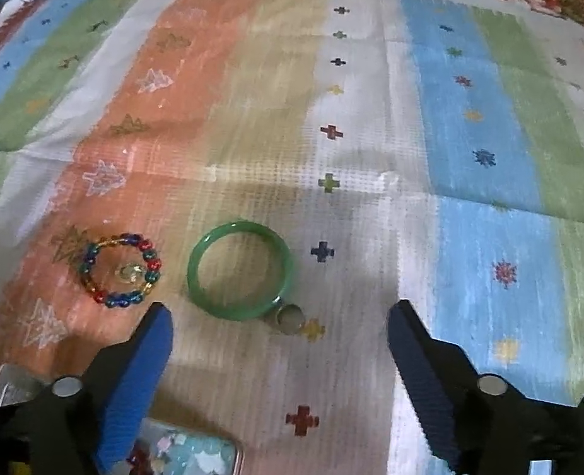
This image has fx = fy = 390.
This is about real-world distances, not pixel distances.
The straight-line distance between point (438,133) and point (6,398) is 385 mm.
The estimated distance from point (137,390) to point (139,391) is 1 mm.
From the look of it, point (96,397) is 73 mm from the camera.
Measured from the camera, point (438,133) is 327 mm away.
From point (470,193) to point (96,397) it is 300 mm.
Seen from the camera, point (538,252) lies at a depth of 267 mm.
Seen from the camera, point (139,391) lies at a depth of 88 mm.
